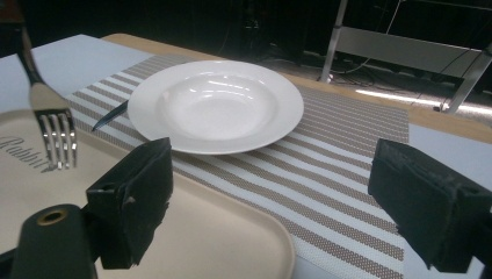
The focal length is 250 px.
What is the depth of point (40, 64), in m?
0.443
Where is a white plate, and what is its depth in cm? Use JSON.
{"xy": [224, 106], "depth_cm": 34.9}
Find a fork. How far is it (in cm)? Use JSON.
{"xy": [51, 112], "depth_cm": 18.4}
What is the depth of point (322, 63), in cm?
201.6
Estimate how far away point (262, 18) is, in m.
1.897
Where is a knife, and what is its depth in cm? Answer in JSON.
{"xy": [120, 108], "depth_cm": 34.4}
